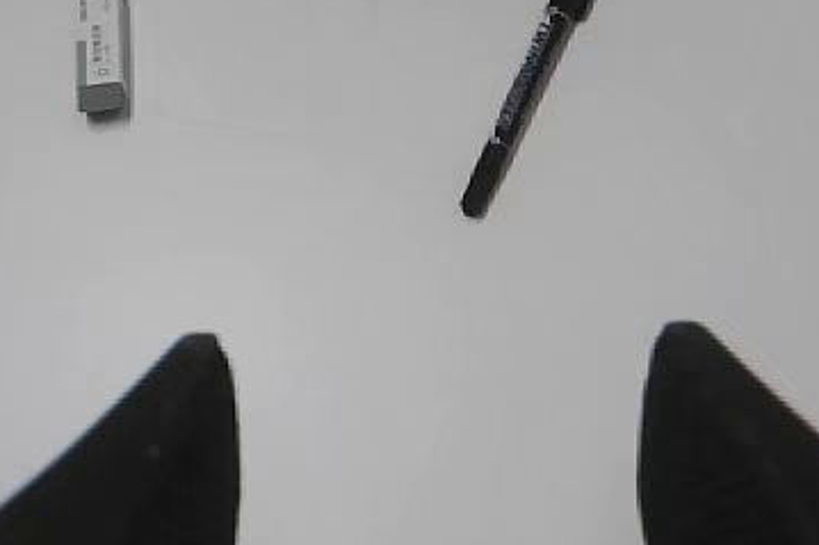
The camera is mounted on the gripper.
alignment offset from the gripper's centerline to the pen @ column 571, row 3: right: 5 cm / down: 4 cm
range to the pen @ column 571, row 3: 41 cm
